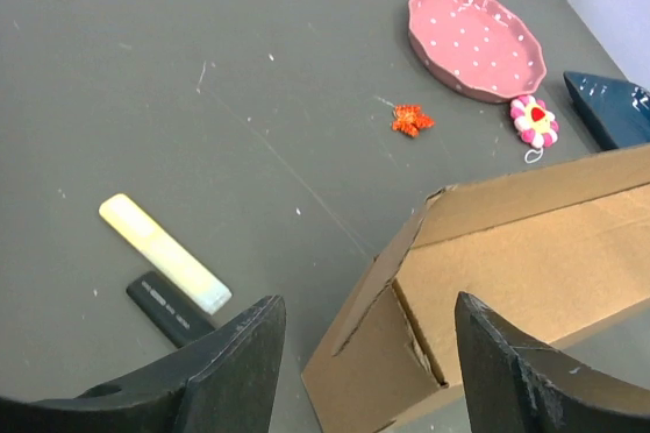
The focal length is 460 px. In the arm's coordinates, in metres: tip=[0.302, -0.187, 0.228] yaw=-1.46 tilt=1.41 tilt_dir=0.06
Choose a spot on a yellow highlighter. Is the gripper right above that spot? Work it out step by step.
Yellow highlighter: pixel (164, 269)
Going straight down, the gripper lands at: (276, 418)
Error right in the picture ~ -0.095 m
Error up in the picture ~ 0.095 m
Picture right, in the arm's axes = (cos(yaw), sin(yaw)) = (cos(-1.46), sin(-1.46)) = (0.111, -0.994)
Picture up, in the arm's axes = (-sin(yaw), cos(yaw)) = (0.994, 0.111)
Move = error right * picture right + error up * picture up = -0.095 * (0.111, -0.994) + 0.095 * (0.994, 0.111) = (0.084, 0.105) m
Goal = tip + move = (0.302, -0.187) + (0.084, 0.105) = (0.386, -0.082) m
Distance to move = sqrt(0.084**2 + 0.105**2) = 0.134 m
Lined up (within 0.02 m)? 0.134 >= 0.02, so no
